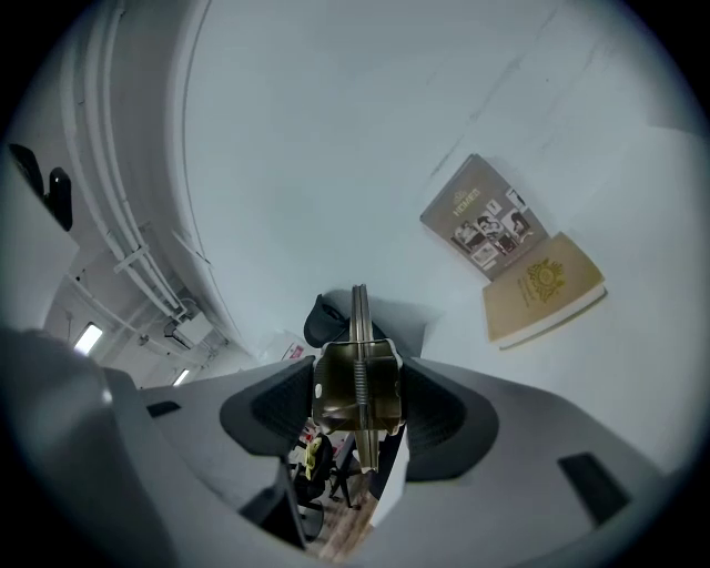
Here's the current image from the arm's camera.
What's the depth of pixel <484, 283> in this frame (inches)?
About 15.4 inches
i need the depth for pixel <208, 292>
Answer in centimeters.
About 179.9 centimeters
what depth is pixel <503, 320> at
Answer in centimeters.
About 25.6 centimeters
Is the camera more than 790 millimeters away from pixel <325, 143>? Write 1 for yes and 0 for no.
0
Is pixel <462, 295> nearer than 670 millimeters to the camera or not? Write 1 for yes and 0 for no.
1
